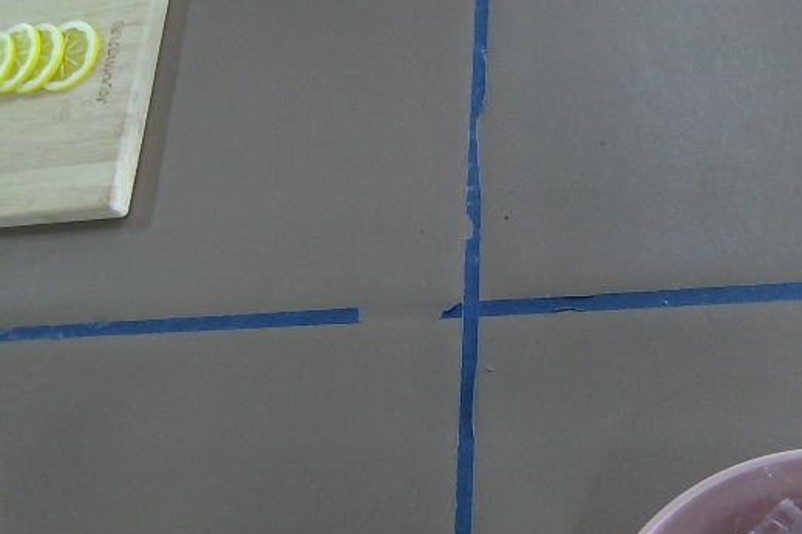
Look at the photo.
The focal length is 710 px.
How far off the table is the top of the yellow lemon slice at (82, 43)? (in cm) Measured up from the table, the highest point of the yellow lemon slice at (82, 43) is at 2.2 centimeters.
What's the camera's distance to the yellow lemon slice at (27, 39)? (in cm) From where the picture was taken, the yellow lemon slice at (27, 39) is about 54.7 centimeters away.
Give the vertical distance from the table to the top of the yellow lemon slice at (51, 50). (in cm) The top of the yellow lemon slice at (51, 50) is 2.7 centimeters above the table.
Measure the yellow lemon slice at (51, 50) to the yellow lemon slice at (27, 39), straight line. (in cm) Taking depth into account, the yellow lemon slice at (51, 50) and the yellow lemon slice at (27, 39) are 2.6 centimeters apart.
